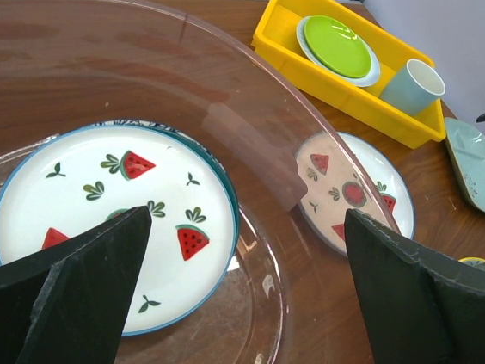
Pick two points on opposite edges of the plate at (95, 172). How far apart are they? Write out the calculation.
Physical size ≈ 20.4 cm
Opposite edges: (22, 163), (223, 275)
Size in the image = √((223 − 22)² + (275 − 163)²) = 230 px
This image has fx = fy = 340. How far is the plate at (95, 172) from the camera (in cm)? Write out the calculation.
Depth = focal length × physical size / size in the image = 340 × 20.4 / 230 = 30.2 cm
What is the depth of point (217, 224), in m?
0.354
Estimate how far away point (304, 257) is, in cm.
41.3
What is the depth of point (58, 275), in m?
0.081
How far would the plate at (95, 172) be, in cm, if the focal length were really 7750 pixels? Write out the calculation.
Depth = focal length × physical size / size in the image = 7750 × 20.4 / 230 = 687.4 cm
